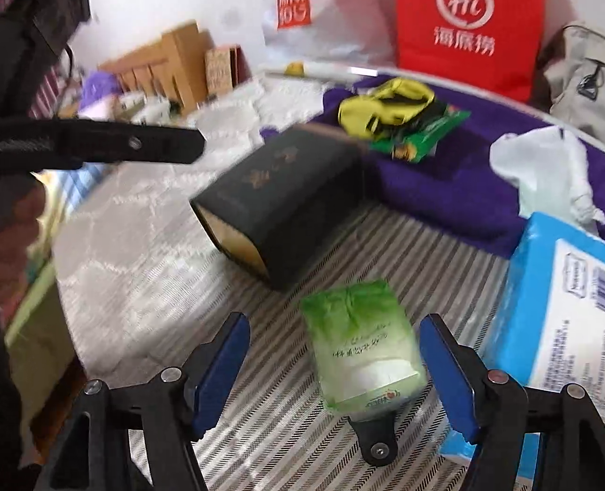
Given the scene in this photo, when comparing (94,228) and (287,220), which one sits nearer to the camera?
(287,220)

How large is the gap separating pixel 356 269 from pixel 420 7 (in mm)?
412

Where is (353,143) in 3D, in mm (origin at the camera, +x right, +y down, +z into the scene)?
(38, -79, 211)

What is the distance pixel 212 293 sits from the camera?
22.6 cm

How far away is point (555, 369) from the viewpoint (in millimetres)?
86

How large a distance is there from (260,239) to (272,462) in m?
0.138

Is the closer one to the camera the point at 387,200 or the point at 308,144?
the point at 308,144

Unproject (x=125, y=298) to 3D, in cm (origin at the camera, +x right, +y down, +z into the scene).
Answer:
(-17.2, 5.0, 24.0)

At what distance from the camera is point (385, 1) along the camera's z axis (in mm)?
361

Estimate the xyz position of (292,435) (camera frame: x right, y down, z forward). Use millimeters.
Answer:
(-9, 115, 150)

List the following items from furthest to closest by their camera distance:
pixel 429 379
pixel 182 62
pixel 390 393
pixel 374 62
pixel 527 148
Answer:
pixel 182 62
pixel 374 62
pixel 527 148
pixel 429 379
pixel 390 393

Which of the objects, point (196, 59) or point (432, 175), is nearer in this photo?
point (432, 175)

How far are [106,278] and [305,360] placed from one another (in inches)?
9.13

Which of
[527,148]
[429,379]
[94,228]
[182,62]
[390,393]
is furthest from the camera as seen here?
[182,62]

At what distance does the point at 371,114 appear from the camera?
0.236 meters

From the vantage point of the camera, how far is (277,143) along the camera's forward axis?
22.4cm

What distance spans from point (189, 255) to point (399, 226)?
0.616 feet

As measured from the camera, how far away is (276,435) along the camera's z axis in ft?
0.499

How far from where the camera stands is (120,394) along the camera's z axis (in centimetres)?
6.8

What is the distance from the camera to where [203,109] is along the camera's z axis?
481mm

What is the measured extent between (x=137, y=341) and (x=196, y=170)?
0.219 metres

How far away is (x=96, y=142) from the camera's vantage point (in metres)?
0.092

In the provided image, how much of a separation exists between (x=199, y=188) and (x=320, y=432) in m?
0.276
